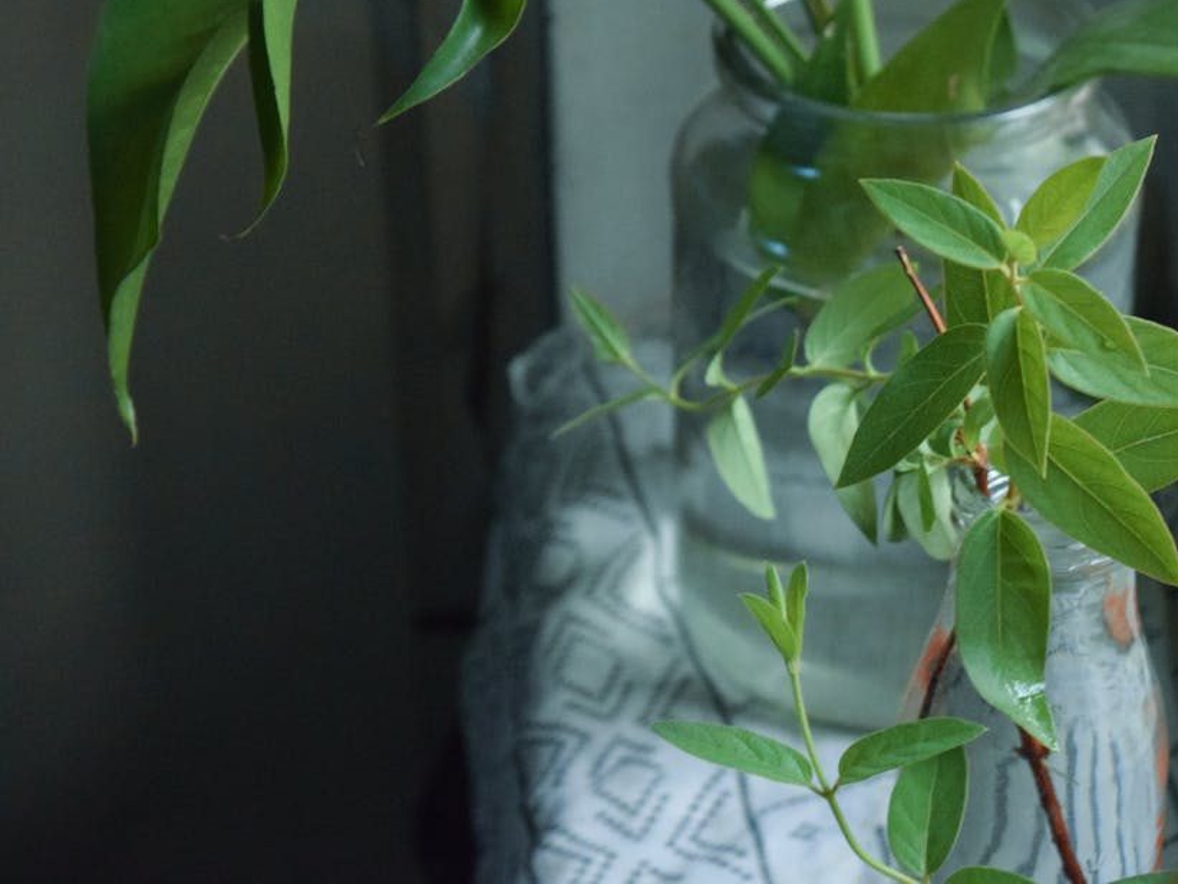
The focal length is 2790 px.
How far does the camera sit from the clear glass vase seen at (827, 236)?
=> 858 mm
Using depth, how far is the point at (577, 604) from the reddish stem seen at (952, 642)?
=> 308 mm
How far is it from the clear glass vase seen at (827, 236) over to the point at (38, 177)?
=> 411 mm
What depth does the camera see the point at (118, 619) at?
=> 1244 mm
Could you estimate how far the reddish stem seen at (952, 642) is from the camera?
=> 723 mm
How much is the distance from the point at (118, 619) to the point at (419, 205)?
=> 240 mm
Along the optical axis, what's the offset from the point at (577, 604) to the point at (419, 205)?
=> 172 mm
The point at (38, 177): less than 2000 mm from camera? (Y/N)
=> Y
